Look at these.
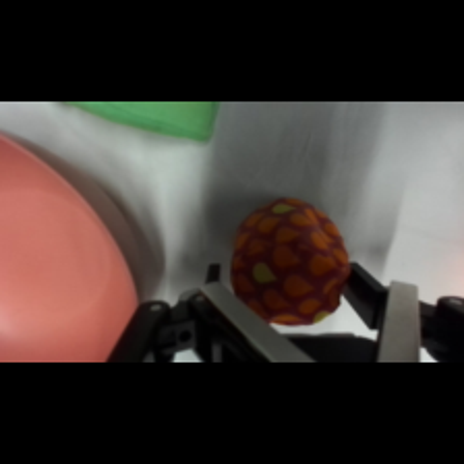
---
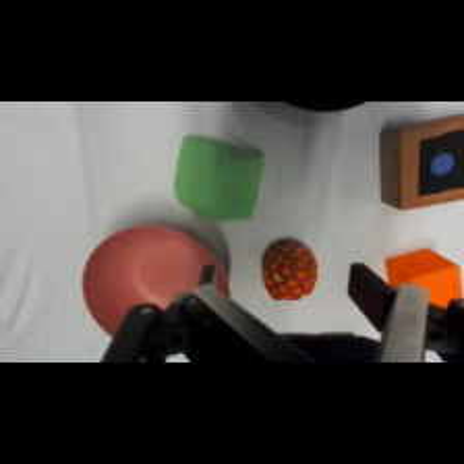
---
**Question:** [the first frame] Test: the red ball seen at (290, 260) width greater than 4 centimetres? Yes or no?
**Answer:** yes

